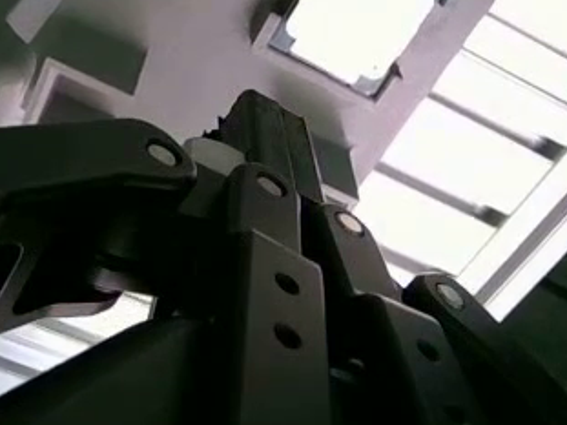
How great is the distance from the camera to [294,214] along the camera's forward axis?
11.7cm

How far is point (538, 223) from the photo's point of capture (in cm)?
34.4

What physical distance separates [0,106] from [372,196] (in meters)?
0.21

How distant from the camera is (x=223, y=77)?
289 mm

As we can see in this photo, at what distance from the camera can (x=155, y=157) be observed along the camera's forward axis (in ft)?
0.37

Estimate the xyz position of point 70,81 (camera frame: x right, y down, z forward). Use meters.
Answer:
(-0.085, -0.053, 0.282)

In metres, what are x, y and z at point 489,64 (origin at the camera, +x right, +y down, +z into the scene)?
(0.082, -0.060, 0.299)

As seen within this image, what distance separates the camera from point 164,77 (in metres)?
0.29

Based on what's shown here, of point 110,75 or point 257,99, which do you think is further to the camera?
point 110,75

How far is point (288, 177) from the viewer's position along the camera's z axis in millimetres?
137

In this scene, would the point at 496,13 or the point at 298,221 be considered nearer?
the point at 298,221

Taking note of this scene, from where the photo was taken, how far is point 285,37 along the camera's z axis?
0.27 m

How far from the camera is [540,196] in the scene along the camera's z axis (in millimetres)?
336

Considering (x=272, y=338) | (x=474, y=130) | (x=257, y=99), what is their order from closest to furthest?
(x=272, y=338) < (x=257, y=99) < (x=474, y=130)

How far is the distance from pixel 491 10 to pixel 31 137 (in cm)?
22.9

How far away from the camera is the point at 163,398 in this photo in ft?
0.25

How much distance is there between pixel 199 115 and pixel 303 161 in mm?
156

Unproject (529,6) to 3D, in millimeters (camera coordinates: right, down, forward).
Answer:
(94, -79, 285)

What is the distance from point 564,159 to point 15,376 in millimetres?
298

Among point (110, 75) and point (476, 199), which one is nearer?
point (110, 75)

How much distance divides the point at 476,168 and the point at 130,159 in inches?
9.65

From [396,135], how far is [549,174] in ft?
0.24

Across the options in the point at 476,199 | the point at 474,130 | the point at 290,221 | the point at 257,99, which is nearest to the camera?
the point at 290,221
